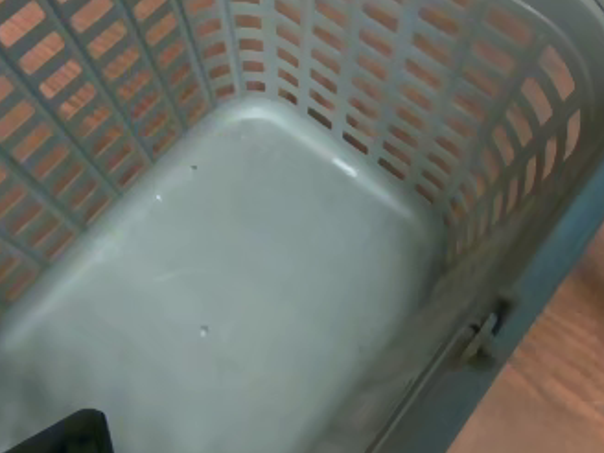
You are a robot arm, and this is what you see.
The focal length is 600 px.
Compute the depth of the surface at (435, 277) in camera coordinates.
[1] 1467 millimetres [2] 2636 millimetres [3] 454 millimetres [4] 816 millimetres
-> [3] 454 millimetres
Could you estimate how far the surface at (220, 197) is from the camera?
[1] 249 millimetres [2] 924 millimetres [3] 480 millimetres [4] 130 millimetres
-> [3] 480 millimetres
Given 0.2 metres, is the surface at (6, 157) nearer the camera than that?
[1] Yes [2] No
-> [2] No
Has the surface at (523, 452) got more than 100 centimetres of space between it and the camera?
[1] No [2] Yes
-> [1] No
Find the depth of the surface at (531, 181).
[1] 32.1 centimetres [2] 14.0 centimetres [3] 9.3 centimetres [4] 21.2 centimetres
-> [1] 32.1 centimetres
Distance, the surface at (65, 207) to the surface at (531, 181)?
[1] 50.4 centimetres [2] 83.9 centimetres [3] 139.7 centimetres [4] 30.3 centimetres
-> [4] 30.3 centimetres
